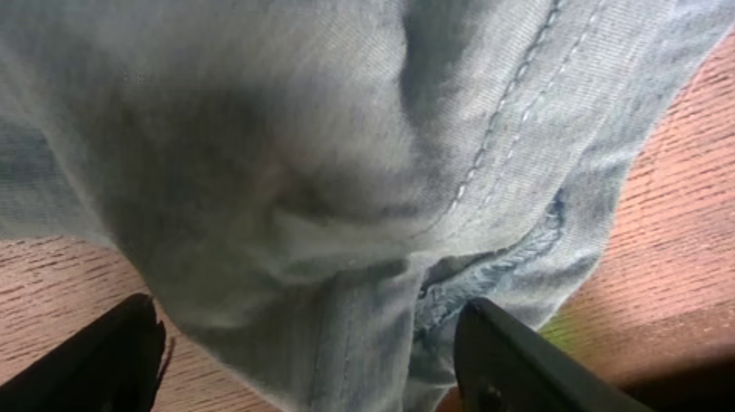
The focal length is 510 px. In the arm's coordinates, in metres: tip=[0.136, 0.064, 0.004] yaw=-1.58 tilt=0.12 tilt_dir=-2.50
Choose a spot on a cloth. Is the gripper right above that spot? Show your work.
Cloth: at (303, 76)
Going straight down, the gripper lands at: (304, 307)
Gap right in the picture ≈ 0.001 m
Gap up in the picture ≈ 0.047 m
Picture right, in the arm's axes = (cos(yaw), sin(yaw)) = (cos(-1.58), sin(-1.58)) = (-0.009, -1.000)
Picture up, in the arm's axes = (-sin(yaw), cos(yaw)) = (1.000, -0.009)
Move = gap right * picture right + gap up * picture up = 0.001 * (-0.009, -1.000) + 0.047 * (1.000, -0.009) = (0.047, -0.001) m
Target = tip + move = (0.136, 0.064) + (0.047, -0.001) = (0.183, 0.063) m
Distance to move = sqrt(0.047^2 + (-0.001)^2) = 0.047 m
Lined up (within 0.02 m)? 0.047 >= 0.02, so no
